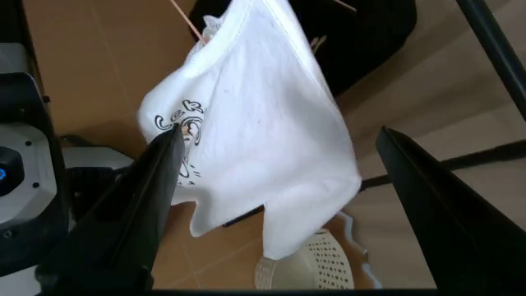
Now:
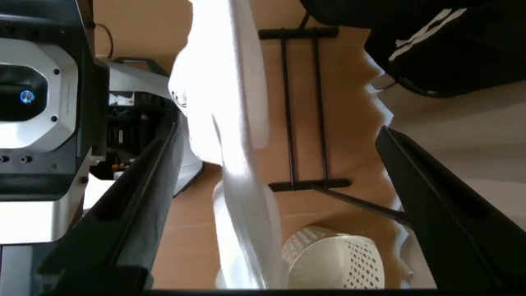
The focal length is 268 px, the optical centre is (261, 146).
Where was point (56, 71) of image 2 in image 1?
[28, 143]
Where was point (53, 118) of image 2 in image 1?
[35, 185]
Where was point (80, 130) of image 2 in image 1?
[62, 191]
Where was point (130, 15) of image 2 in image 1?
hidden
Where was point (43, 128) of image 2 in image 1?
[25, 197]
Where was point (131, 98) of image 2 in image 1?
hidden
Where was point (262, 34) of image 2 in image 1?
hidden
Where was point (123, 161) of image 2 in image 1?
hidden
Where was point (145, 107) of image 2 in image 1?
[75, 183]
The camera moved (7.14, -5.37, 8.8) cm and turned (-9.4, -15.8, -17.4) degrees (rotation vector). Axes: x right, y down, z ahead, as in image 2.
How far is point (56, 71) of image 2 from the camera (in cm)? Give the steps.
In image 1: (28, 143)
Lens distortion: too large to triangulate
Depth by eye ~ 34.7 cm
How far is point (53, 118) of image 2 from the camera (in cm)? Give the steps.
In image 1: (35, 185)
Lens distortion: too large to triangulate
Depth by eye ~ 33.8 cm
